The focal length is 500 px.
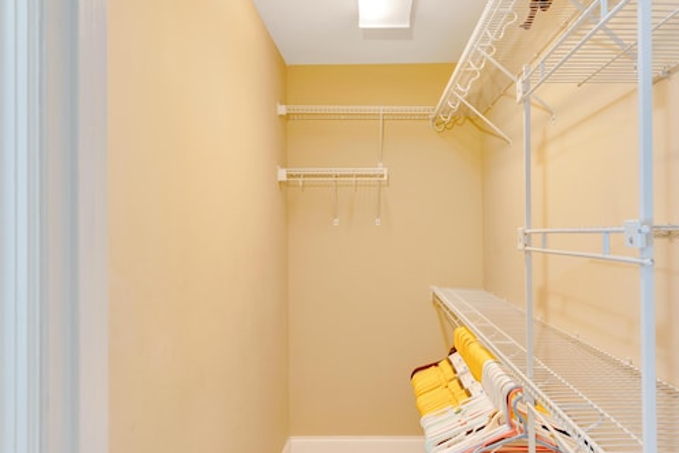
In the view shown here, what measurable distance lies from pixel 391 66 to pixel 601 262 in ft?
6.77

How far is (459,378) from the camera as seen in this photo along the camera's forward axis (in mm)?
2031

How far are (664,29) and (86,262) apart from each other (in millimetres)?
1216

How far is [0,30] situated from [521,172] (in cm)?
214

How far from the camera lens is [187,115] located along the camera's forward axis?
154 cm

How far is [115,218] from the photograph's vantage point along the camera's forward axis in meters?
1.11

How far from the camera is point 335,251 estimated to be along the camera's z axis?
10.5ft

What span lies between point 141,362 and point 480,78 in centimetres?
228

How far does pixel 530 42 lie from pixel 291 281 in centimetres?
195

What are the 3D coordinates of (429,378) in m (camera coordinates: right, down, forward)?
(0.41, 0.69, 2.24)

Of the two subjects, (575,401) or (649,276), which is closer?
(649,276)

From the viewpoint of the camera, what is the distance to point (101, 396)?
678mm

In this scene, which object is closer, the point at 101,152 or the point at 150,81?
the point at 101,152

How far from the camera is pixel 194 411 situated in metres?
1.58

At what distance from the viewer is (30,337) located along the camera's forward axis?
58cm

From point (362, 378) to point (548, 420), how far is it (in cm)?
193

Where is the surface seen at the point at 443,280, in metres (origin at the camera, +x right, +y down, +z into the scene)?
(0.67, 0.35, 3.17)

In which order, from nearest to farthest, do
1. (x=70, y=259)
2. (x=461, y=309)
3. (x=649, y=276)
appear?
(x=70, y=259) → (x=649, y=276) → (x=461, y=309)

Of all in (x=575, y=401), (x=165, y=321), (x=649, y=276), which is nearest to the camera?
(x=649, y=276)

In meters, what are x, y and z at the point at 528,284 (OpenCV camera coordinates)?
(0.54, 0.17, 1.41)

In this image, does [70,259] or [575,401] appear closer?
[70,259]

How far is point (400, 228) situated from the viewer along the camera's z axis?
319 centimetres

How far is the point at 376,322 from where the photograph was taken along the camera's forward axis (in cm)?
318
